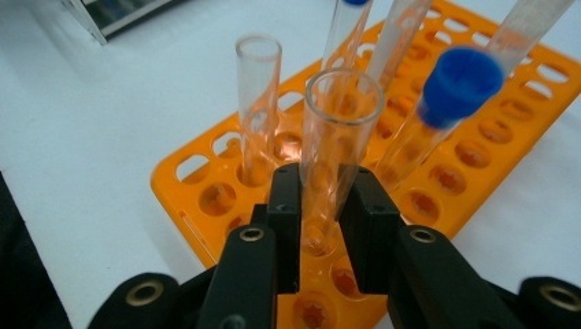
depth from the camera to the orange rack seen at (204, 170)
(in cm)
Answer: Approximately 15.3 cm.
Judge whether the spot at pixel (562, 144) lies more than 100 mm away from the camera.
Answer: Yes.
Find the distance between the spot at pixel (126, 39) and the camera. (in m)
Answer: Approximately 0.286 m.
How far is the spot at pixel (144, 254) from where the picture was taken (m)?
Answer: Approximately 0.178 m.
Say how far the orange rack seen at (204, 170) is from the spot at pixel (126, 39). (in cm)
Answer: Approximately 21.6 cm.
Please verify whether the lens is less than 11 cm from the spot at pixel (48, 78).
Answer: No.
